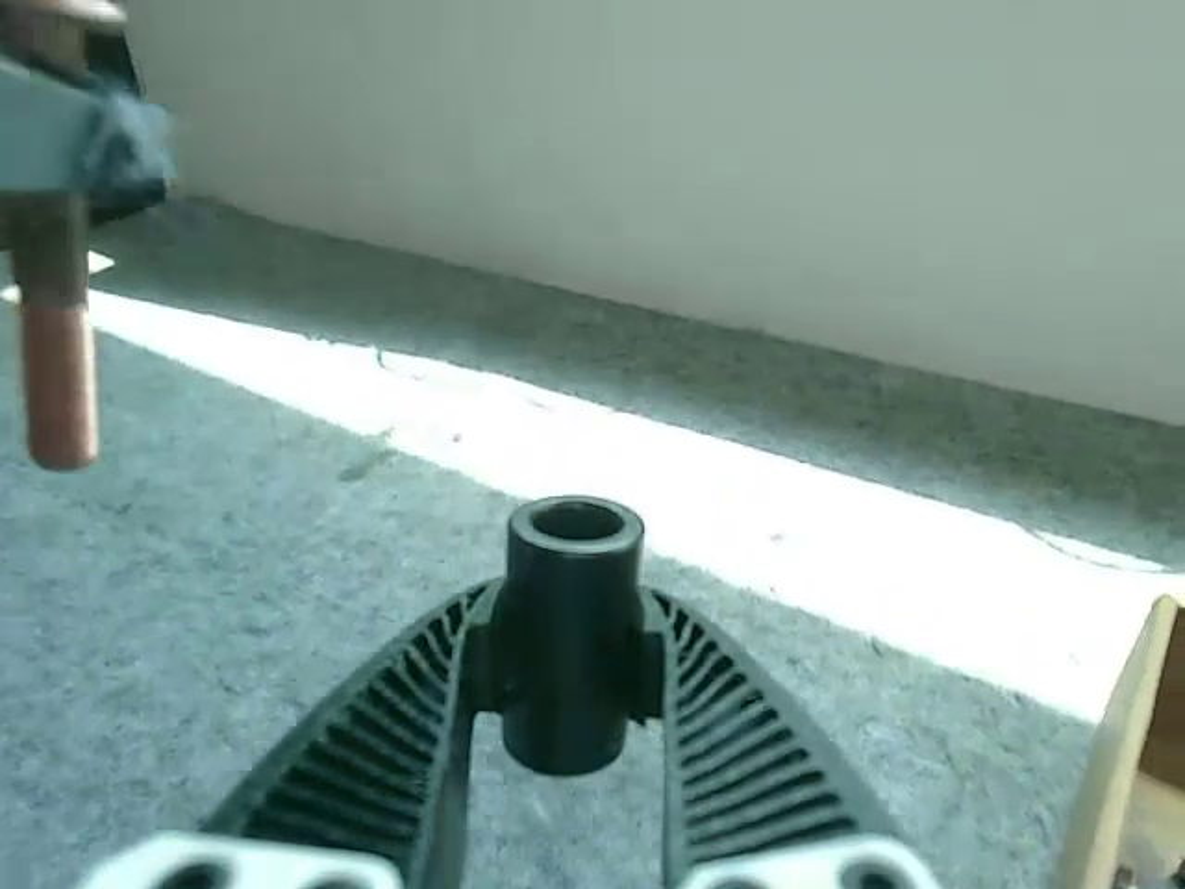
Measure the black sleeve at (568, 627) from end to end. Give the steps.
Physical size ≈ 3.9 cm
Edge pixels: (565, 496), (573, 774)
Size in the image = √((573 − 565)² + (774 − 496)²) = 278 px
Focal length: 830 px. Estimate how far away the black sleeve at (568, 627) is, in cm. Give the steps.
Depth = focal length × physical size ÷ size in the image = 830 × 3.9 ÷ 278 = 11.6 cm
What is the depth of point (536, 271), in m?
0.562
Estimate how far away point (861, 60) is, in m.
0.404
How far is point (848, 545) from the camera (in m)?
0.337
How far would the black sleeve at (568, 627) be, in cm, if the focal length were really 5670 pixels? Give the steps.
Depth = focal length × physical size ÷ size in the image = 5670 × 3.9 ÷ 278 = 79.5 cm
